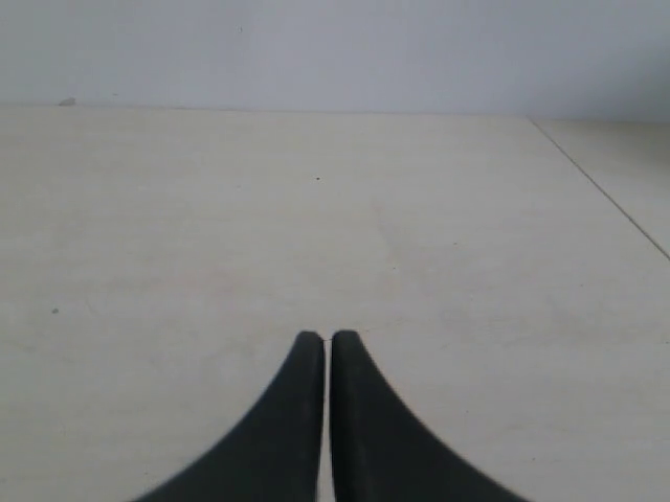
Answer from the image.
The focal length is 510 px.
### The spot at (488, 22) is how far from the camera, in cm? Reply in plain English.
Looking through the camera, the spot at (488, 22) is about 60.1 cm away.

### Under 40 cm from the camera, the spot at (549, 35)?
No.

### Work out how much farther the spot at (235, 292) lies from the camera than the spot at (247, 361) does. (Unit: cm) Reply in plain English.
From the viewpoint, the spot at (235, 292) is farther than the spot at (247, 361) by approximately 4.9 cm.

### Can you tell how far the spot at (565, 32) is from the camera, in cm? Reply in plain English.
The spot at (565, 32) lies at roughly 62.0 cm from the camera.

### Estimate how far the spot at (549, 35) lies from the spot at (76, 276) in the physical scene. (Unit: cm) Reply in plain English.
Straight-line distance, the spot at (76, 276) to the spot at (549, 35): 57.0 cm.

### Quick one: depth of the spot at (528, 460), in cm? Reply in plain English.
The spot at (528, 460) is at a depth of 27.5 cm.

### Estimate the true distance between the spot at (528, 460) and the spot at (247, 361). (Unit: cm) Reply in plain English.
Straight-line distance, the spot at (528, 460) to the spot at (247, 361): 16.4 cm.

